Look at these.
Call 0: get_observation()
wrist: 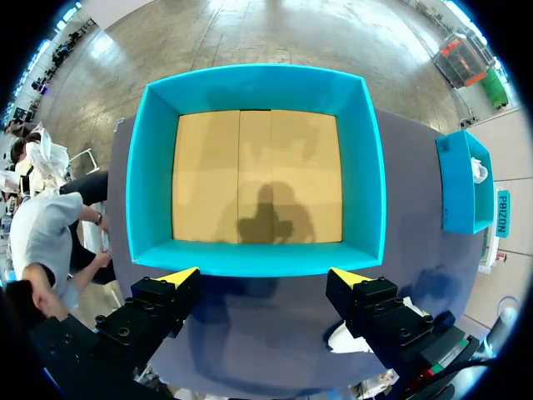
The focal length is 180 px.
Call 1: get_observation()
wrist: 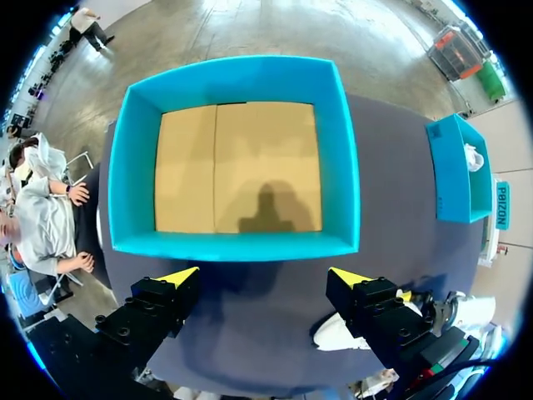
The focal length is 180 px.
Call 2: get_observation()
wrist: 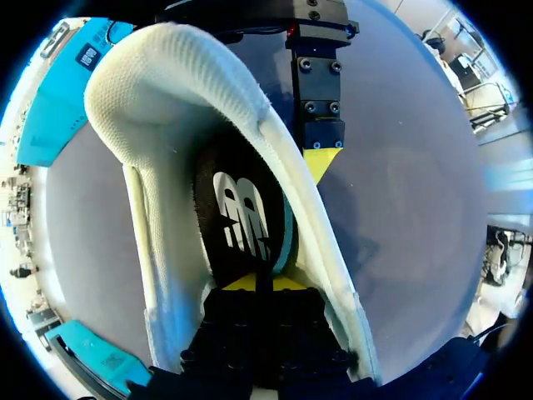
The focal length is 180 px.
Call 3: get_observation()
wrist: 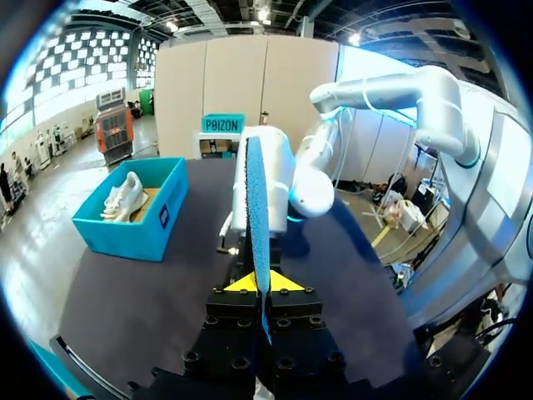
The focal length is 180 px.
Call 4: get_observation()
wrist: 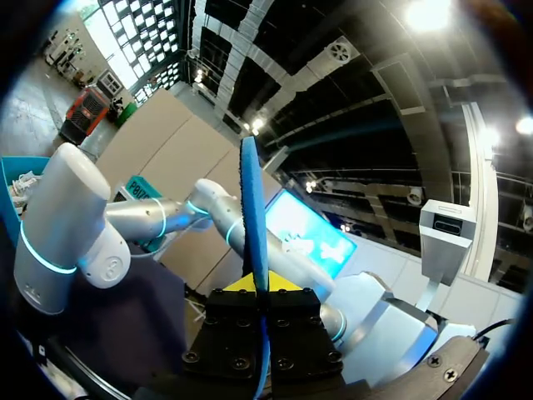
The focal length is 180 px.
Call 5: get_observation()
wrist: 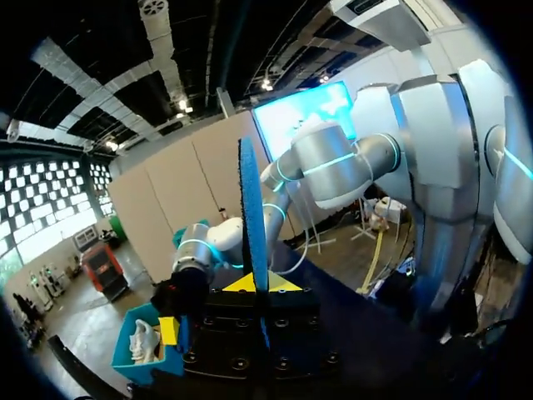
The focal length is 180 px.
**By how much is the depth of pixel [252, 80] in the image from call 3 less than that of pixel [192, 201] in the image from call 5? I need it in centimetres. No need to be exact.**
44 cm

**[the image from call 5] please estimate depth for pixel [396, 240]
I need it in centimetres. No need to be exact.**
158 cm

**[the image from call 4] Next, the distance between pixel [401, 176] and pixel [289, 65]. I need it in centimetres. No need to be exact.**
505 cm

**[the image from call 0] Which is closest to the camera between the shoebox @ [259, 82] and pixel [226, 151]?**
the shoebox @ [259, 82]

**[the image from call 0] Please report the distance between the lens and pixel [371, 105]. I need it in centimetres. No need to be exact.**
20 cm

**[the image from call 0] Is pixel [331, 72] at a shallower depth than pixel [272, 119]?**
yes

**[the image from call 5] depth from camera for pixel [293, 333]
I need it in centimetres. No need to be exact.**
6 cm

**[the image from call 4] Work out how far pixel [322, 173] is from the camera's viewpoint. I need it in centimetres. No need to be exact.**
745 cm

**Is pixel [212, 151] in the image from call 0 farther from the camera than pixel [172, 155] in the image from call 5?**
no

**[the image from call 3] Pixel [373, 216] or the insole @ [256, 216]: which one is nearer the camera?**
the insole @ [256, 216]

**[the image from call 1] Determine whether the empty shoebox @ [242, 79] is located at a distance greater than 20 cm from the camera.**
yes

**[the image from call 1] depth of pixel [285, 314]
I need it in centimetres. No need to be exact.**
34 cm

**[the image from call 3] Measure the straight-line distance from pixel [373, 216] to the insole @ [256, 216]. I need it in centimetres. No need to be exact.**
231 cm

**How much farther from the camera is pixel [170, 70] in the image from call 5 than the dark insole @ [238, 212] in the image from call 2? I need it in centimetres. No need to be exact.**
344 cm

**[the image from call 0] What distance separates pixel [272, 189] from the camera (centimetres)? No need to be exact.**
34 cm

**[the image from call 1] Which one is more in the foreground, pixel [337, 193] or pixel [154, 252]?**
pixel [154, 252]

